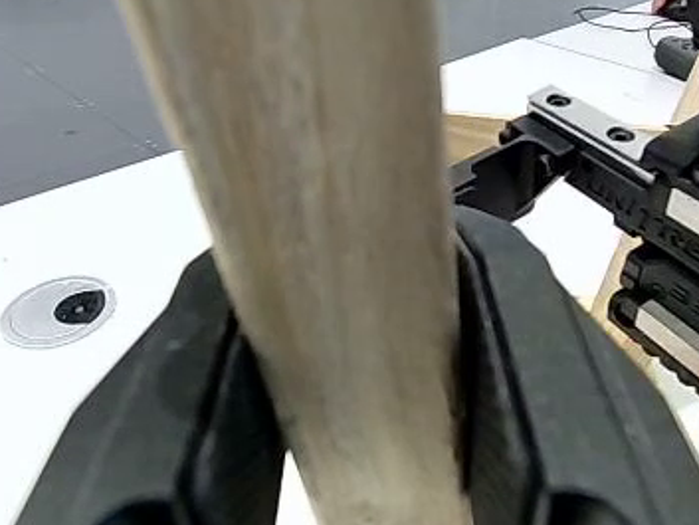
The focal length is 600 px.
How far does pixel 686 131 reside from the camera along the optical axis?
0.425 ft

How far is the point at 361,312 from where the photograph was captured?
0.064 meters

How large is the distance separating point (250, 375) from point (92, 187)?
460 millimetres

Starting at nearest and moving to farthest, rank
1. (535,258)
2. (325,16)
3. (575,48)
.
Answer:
1. (325,16)
2. (535,258)
3. (575,48)

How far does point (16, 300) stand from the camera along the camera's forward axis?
1.229 feet

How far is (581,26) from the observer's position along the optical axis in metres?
0.974

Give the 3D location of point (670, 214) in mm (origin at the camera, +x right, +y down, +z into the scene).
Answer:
(75, -11, 133)

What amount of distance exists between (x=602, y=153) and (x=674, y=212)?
1.16 inches

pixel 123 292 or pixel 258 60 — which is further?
pixel 123 292

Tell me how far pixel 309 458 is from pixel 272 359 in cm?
1.7

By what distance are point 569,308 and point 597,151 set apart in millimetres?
106

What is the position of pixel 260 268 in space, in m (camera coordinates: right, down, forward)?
(-0.009, 0.000, 0.062)

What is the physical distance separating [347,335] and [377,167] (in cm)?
1.9

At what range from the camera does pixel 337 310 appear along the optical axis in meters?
0.064

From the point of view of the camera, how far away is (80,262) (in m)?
0.404

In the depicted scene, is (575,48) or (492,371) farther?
(575,48)

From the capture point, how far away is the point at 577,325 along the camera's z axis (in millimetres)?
62

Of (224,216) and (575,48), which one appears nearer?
(224,216)

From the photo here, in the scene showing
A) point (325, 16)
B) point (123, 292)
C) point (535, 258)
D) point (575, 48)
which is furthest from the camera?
point (575, 48)

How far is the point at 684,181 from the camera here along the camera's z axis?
0.416 feet

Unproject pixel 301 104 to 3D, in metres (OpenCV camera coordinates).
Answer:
(-0.004, -0.014, 0.054)

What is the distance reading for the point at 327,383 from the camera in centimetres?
6.9
